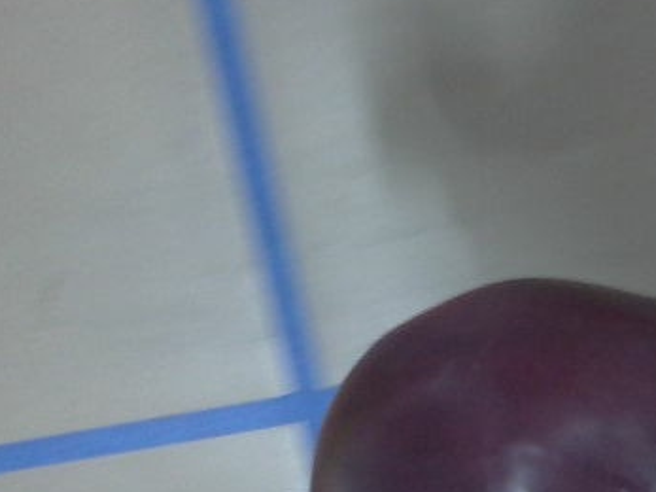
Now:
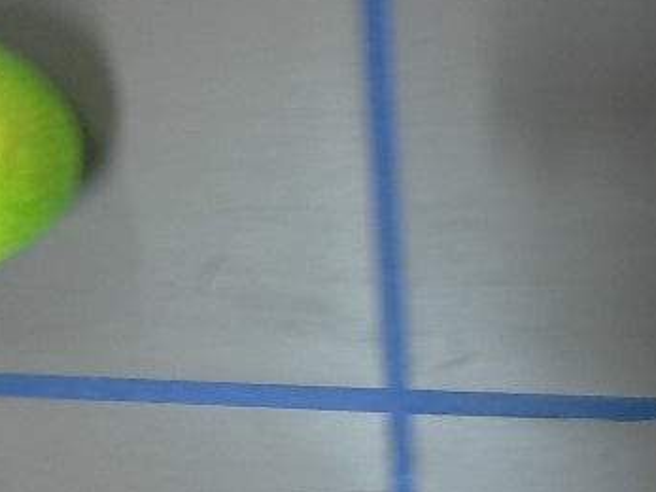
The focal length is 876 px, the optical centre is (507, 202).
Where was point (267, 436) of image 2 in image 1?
[169, 479]
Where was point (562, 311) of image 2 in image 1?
[495, 252]
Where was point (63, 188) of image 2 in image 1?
out of view
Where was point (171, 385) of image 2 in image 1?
[33, 443]
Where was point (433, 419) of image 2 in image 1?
hidden
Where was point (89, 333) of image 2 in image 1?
out of view
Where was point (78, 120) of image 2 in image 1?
out of view
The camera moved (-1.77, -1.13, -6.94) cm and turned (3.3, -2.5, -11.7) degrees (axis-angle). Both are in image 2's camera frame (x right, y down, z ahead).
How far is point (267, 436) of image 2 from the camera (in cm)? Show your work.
In image 1: (169, 479)
Lens distortion: small
Corrected for the turn = (169, 479) rotated by (-3.3, 2.5, 11.7) degrees = (153, 459)
Shift in x = 153 - 267 = -114 px
Pixels from centre = 153 - 507 = -354 px
Depth = (focal length * move right - pixels from centre * move ahead) / shift = (876 * (-1.77) - (-354) * (-6.94)) / (-114) = (-1550.52 - 2456.76) / (-114) = -4007.28 / (-114) = 35.2 cm
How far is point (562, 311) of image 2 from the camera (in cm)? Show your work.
In image 1: (495, 252)
Lens distortion: small
Corrected for the turn = (495, 252) rotated by (-3.3, 2.5, 11.7) degrees = (518, 303)
Shift in x = 518 - 562 = -44 px
Pixels from centre = 518 - 507 = 11 px
Depth = (focal length * move right - pixels from centre * move ahead) / shift = (876 * (-1.77) - 11 * (-6.94)) / (-44) = (-1550.52 - (-76.34)) / (-44) = -1474.18 / (-44) = 33.5 cm
